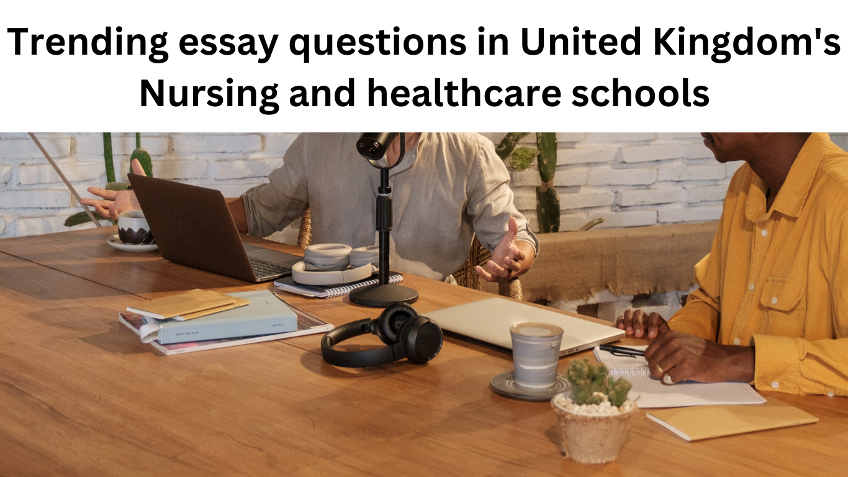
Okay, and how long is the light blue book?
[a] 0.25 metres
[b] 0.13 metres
[a]
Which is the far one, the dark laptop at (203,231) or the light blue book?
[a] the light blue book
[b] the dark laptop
[b]
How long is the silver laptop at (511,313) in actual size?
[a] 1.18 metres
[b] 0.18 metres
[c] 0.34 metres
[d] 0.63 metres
[c]
